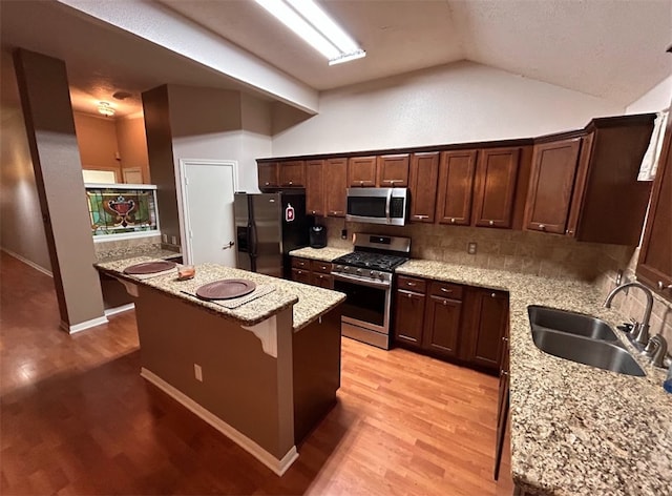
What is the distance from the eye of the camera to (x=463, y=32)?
2.34m

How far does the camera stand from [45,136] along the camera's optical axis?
2.89 meters

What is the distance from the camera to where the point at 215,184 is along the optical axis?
4008mm

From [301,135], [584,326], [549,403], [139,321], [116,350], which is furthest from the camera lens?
[301,135]

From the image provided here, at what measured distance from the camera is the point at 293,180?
12.8 feet

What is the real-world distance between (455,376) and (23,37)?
4974 millimetres

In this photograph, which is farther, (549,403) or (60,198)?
(60,198)

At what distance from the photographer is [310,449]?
1.89 metres

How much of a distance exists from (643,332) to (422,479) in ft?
4.81

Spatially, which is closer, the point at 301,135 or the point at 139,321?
the point at 139,321

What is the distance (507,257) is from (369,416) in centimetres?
208

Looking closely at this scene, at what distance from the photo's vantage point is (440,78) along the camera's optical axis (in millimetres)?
3037

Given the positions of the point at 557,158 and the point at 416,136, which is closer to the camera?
the point at 557,158

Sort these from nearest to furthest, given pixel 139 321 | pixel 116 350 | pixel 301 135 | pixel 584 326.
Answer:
pixel 584 326 → pixel 139 321 → pixel 116 350 → pixel 301 135

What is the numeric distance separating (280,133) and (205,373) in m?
3.57

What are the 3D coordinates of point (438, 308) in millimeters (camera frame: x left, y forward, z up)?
(-1030, 2805, -607)

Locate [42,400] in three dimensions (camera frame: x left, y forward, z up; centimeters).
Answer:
(240, 228, -125)

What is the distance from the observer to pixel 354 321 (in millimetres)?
3270

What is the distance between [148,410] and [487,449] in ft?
8.31

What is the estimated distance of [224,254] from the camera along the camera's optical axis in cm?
425

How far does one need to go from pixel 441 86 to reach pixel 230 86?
2.63m

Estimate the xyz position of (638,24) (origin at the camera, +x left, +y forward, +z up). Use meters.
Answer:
(-1.57, 1.44, 1.15)

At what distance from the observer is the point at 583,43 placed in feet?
5.84
